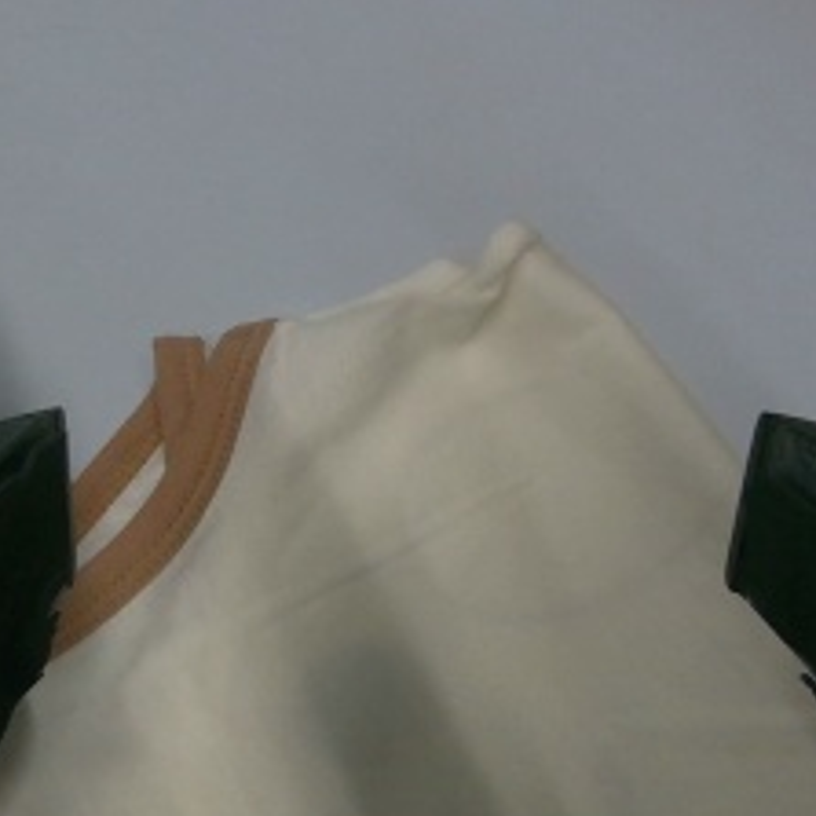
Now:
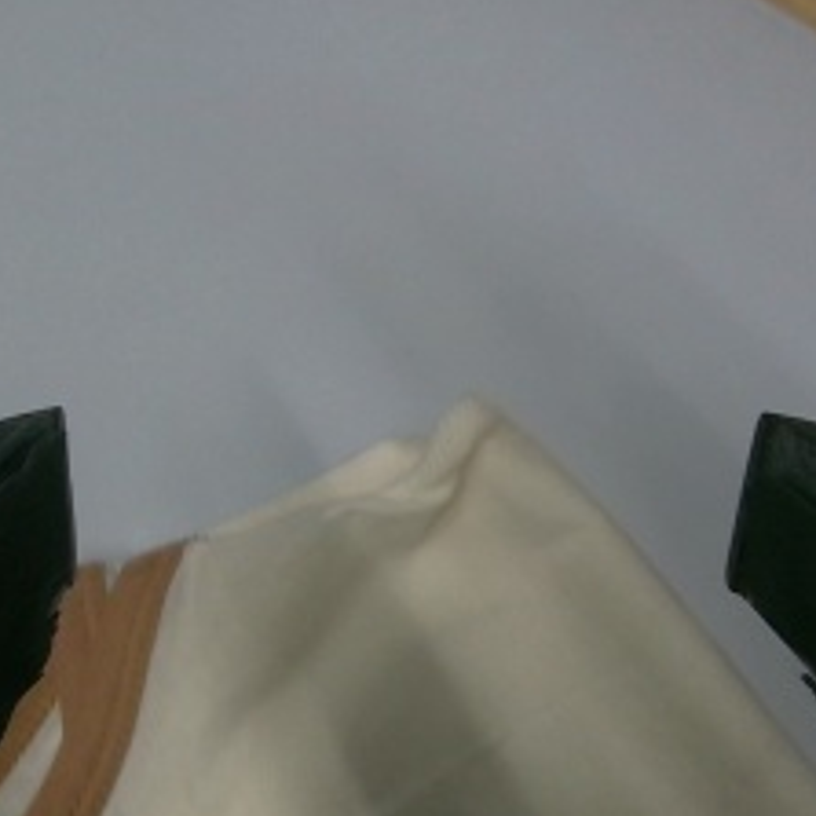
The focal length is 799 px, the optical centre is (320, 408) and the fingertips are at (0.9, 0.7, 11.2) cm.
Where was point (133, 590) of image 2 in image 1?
[231, 353]
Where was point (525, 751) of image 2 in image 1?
[545, 508]
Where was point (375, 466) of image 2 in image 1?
[431, 278]
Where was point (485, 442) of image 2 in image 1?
[525, 254]
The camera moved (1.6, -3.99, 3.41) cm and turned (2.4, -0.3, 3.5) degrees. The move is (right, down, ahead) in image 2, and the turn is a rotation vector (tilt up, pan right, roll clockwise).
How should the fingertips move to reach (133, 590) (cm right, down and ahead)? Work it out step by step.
In image 1: (231, 353)
Lens distortion: small
Without the rotation = (231, 353) rotated by (-2.4, 0.3, -3.5) degrees = (233, 392)
Disparity in y = 392 − 590 = -198 px
Pixels from centre = 392 − 408 = -16 px
Depth = (focal length × move down − pixels from centre × move ahead) / disparity = (799 × (-3.99) − (-16) × 3.41) / (-198) = (-3188.01 − (-54.56)) / (-198) = -3133.45 / (-198) = 15.8 cm
Right of the camera = (x − centre x) × depth / focal length = (133 − 320) × 15.8 / 799 = -3.7 cm
Down from the camera = (y − centre y) × depth / focal length = (590 − 408) × 15.8 / 799 = 3.6 cm
From the fingertips = (right, down, depth) − fingertips = (-3.7, 3.6, 15.8) − (0.9, 0.7, 11.2) = (-4.6, 2.9, 4.6) cm
Between the fingers? no
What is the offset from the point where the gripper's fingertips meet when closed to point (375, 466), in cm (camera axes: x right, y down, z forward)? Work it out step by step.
In image 1: (431, 278)
Lens distortion: small
Without the rotation = (431, 278) rotated by (-2.4, 0.3, -3.5) degrees = (427, 305)
Disparity in y = 305 − 466 = -161 px
Pixels from centre = 305 − 408 = -103 px
Depth = (focal length × move down − pixels from centre × move ahead) / disparity = (799 × (-3.99) − (-103) × 3.41) / (-161) = (-3188.01 − (-351.23)) / (-161) = -2836.78 / (-161) = 17.6 cm
Right of the camera = (x − centre x) × depth / focal length = (375 − 320) × 17.6 / 799 = 1.2 cm
Down from the camera = (y − centre y) × depth / focal length = (466 − 408) × 17.6 / 799 = 1.3 cm
From the fingertips = (right, down, depth) − fingertips = (1.2, 1.3, 17.6) − (0.9, 0.7, 11.2) = (0.3, 0.6, 6.4) cm
Between the fingers? no
